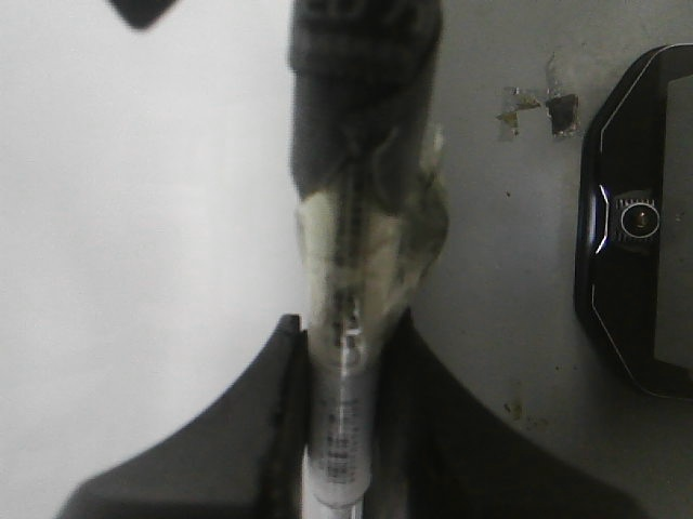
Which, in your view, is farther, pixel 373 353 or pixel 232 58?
pixel 232 58

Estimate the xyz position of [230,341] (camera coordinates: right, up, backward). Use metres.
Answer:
(-0.067, -0.061, -0.306)

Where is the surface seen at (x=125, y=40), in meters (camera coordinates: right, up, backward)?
(-0.108, 0.095, -0.260)

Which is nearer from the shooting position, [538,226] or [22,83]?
[22,83]

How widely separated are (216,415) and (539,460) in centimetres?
4.6

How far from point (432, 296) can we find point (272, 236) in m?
0.768

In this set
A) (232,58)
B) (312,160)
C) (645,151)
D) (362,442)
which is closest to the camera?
(312,160)

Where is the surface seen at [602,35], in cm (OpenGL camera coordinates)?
(46.7, 36.7, -97.9)

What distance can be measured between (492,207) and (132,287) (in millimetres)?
846

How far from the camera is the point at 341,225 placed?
9.0 cm

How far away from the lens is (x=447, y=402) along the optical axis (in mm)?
85

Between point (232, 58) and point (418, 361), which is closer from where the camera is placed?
point (418, 361)

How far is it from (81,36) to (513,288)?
89.2cm

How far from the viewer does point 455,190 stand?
1041 mm

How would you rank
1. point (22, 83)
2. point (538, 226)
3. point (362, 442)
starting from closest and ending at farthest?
point (362, 442)
point (22, 83)
point (538, 226)

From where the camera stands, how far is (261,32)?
30.6 cm

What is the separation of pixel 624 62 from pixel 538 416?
664 mm

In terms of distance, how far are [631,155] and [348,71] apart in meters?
0.879

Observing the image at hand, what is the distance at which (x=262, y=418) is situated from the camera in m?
0.078

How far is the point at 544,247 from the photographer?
988 millimetres

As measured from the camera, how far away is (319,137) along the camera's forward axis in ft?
0.272

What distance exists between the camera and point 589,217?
0.895 m

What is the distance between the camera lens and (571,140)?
3.223 feet
